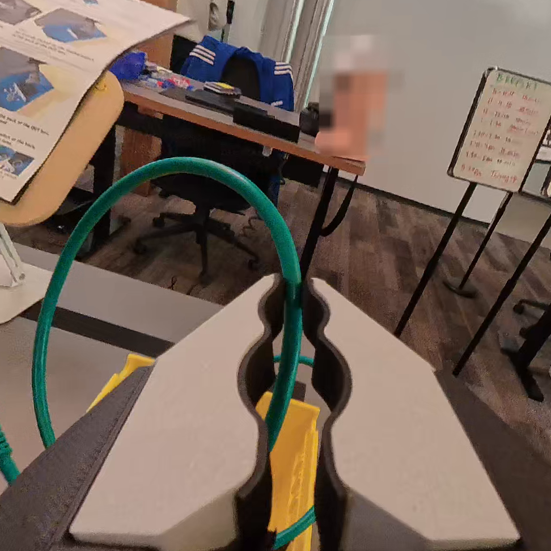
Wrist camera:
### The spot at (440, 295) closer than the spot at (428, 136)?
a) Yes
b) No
a)

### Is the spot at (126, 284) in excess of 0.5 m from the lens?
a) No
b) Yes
b)

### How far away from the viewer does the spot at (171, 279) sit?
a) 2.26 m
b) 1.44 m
a)

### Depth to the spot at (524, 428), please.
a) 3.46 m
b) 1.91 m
b)

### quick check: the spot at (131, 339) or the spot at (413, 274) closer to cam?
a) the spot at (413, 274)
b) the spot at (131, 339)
b)

